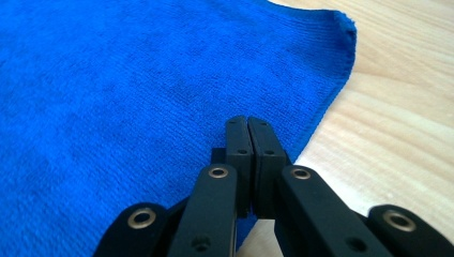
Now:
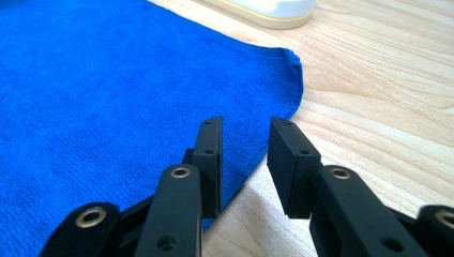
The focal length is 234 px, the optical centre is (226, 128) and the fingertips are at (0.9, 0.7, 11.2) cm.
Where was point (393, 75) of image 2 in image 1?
[424, 54]
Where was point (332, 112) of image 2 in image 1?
[355, 97]
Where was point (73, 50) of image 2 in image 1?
[75, 7]
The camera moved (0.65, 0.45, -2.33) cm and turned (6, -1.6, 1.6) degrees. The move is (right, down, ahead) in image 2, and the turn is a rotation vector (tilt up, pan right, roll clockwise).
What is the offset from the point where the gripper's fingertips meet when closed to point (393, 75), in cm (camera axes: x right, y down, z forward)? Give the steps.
Same point in image 1: (424, 54)
Lens distortion: small
Corrected for the turn = (424, 54) rotated by (-6, 1.6, -1.6) degrees = (428, 73)
Disparity in x = 428 - 393 = 35 px
Pixels from centre = 428 - 226 = 202 px
Depth = (focal length · move right - pixels from centre · move ahead) / disparity = (234 · 0.65 - 202 · (-2.33)) / 35 = (152.1 - (-470.66)) / 35 = 622.76 / 35 = 17.8 cm
Right of the camera ≈ 12.9 cm
Down from the camera ≈ -4.1 cm
From the fingertips = (right, down, depth) - fingertips = (12.9, -4.1, 17.8) - (0.9, 0.7, 11.2) = (12.0, -4.8, 6.6) cm
Between the fingers? no
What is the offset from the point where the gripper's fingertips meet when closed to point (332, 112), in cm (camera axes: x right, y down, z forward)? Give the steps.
Same point in image 1: (355, 97)
Lens distortion: small
Corrected for the turn = (355, 97) rotated by (-6, 1.6, -1.6) degrees = (362, 118)
Disparity in x = 362 - 332 = 30 px
Pixels from centre = 362 - 226 = 136 px
Depth = (focal length · move right - pixels from centre · move ahead) / disparity = (234 · 0.65 - 136 · (-2.33)) / 30 = (152.1 - (-316.88)) / 30 = 468.98 / 30 = 15.6 cm
Right of the camera = (x - centre x) · depth / focal length = (332 - 226) · 15.6 / 234 = 7.1 cm
Down from the camera = (y - centre y) · depth / focal length = (112 - 128) · 15.6 / 234 = -1.1 cm
From the fingertips = (right, down, depth) - fingertips = (7.1, -1.1, 15.6) - (0.9, 0.7, 11.2) = (6.2, -1.8, 4.4) cm
Between the fingers? no
